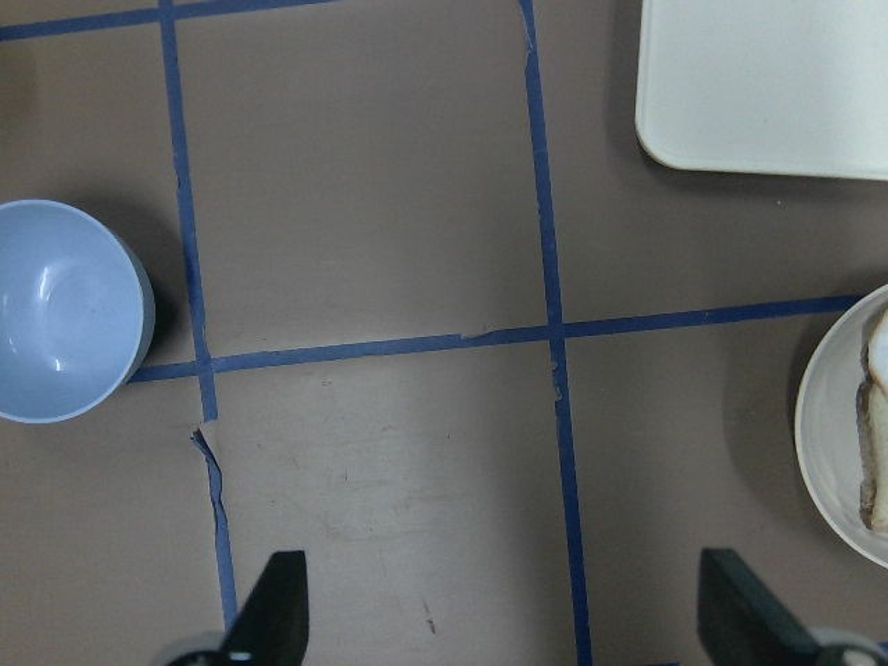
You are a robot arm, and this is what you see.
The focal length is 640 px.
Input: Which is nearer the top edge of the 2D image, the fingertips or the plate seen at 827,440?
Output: The plate seen at 827,440.
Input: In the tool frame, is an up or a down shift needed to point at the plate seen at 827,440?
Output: Down.
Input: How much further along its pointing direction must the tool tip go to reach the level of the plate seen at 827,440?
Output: 26.4cm.
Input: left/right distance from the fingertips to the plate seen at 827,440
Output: Right by 23.7cm.
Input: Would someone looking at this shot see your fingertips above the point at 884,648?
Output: Yes.
